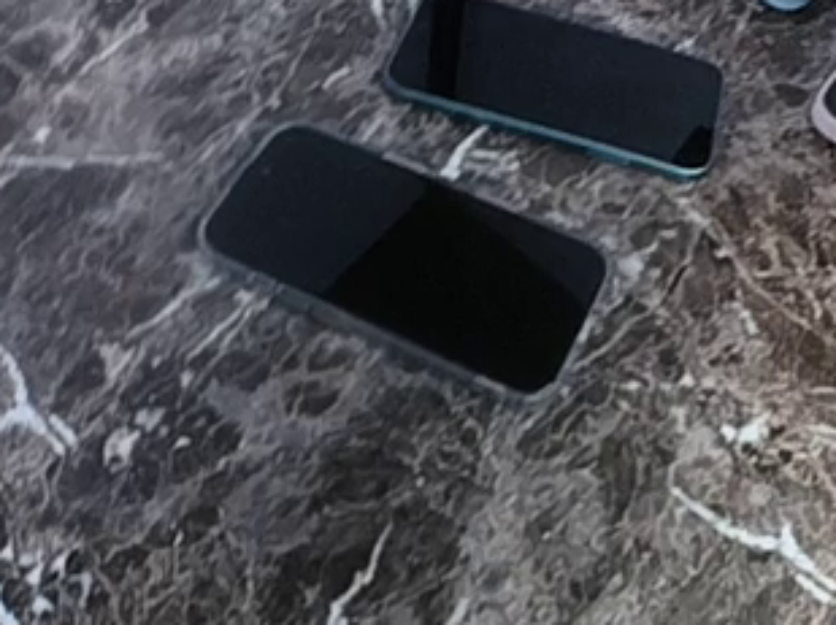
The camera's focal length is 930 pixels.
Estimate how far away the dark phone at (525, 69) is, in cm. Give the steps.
Real span ~ 14.4 cm
Opposite edges: (405, 35), (714, 124)
Span in the image = sqrt((714 - 405)**2 + (124 - 35)**2) = 322 px
Depth = focal length * real span / span in the image = 930 * 14.4 / 322 = 41.6 cm
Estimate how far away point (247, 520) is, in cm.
29.8
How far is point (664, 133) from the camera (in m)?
0.380
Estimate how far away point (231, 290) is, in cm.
35.3
